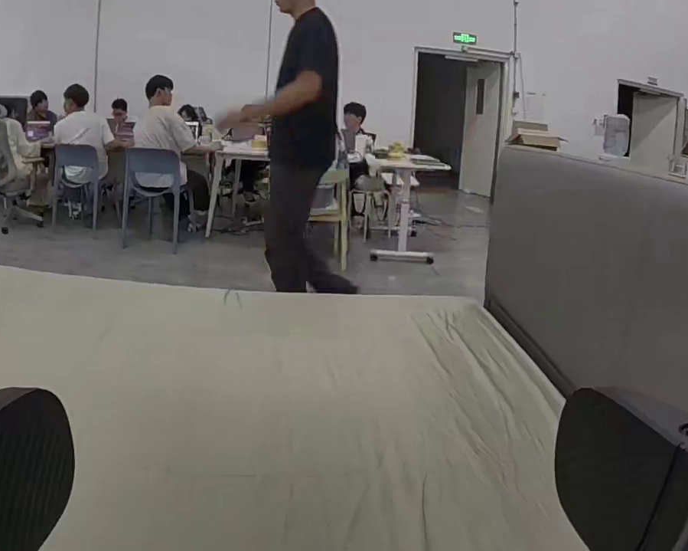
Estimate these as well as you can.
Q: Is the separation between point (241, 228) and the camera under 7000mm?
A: yes
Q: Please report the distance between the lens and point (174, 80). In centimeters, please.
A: approx. 526.5cm
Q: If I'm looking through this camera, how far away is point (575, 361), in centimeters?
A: approx. 87.6cm
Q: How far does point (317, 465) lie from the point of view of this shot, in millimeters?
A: approx. 713mm
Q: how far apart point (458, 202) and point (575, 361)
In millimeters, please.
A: approx. 5494mm
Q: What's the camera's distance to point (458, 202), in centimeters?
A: approx. 610.9cm
